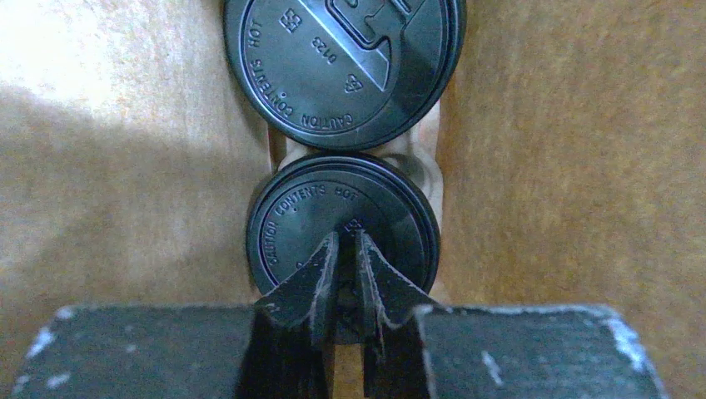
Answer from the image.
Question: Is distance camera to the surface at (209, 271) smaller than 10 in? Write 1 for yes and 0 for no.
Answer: 1

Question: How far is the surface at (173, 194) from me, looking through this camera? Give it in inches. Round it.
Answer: 5

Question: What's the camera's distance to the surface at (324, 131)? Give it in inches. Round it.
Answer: 6

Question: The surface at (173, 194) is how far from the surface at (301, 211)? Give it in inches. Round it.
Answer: 2

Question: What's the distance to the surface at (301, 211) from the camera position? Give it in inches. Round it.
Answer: 6

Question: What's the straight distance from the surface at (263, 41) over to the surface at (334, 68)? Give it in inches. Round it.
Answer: 1

